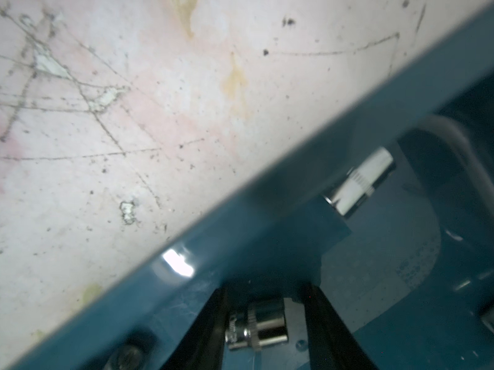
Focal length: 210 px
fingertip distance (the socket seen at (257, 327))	1.1 centimeters
